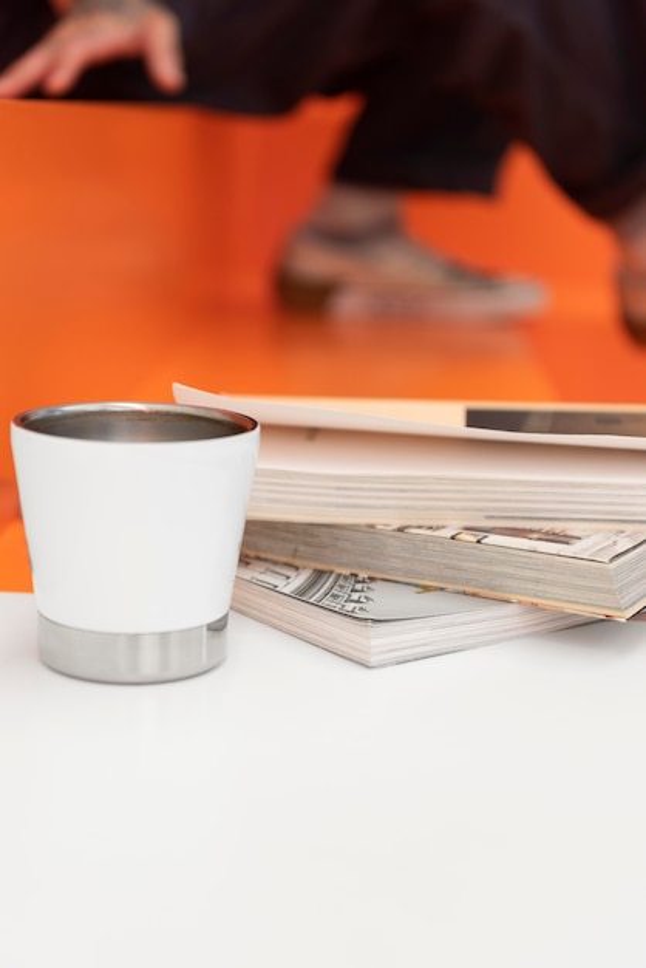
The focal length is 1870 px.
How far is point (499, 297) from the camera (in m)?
1.94
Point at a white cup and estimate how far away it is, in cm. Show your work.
Location: (132, 532)
Edge pixels: (132, 681), (135, 405)
Size in the image = sqrt((135 - 132)^2 + (681 - 405)^2) = 276 px
True size: about 8.9 cm
Depth = focal length * true size / size in the image = 1870 * 8.9 / 276 = 60.3 cm
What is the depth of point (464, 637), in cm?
66.2
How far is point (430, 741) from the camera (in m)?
0.59
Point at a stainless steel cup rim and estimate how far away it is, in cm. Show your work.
Location: (133, 422)
Edge pixels: (13, 419), (257, 426)
Size in the image = sqrt((257 - 13)^2 + (426 - 419)^2) = 244 px
True size: about 8.5 cm
Depth = focal length * true size / size in the image = 1870 * 8.5 / 244 = 65.1 cm
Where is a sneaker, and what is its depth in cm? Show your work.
Location: (393, 280)
Edge pixels: (278, 268), (544, 299)
Size in the image = sqrt((544 - 278)^2 + (299 - 268)^2) = 268 px
True size: about 28.0 cm
Depth = focal length * true size / size in the image = 1870 * 28.0 / 268 = 195.4 cm
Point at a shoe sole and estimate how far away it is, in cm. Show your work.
Location: (402, 299)
Edge pixels: (278, 296), (544, 305)
Size in the image = sqrt((544 - 278)^2 + (305 - 296)^2) = 266 px
True size: about 27.9 cm
Depth = focal length * true size / size in the image = 1870 * 27.9 / 266 = 196.1 cm
